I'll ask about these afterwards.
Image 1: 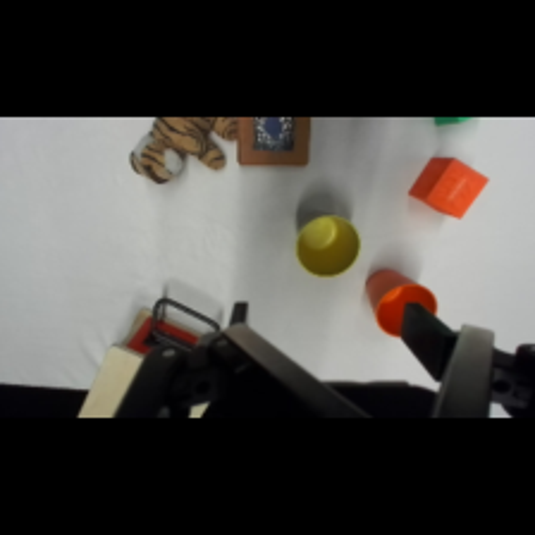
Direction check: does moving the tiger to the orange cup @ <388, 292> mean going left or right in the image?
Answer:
right
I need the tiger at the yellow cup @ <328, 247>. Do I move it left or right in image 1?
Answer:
right
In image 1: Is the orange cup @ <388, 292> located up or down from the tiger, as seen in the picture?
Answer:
down
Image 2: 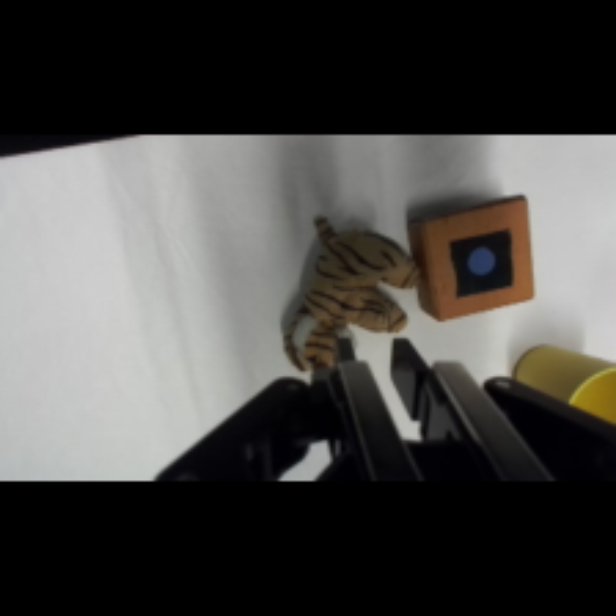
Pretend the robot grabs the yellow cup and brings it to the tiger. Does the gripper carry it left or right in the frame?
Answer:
left
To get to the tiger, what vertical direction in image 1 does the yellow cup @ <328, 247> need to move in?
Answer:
up
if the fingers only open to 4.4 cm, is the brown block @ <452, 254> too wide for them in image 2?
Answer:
yes
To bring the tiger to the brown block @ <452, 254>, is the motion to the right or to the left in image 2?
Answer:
right
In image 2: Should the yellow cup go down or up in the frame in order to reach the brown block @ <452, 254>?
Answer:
up
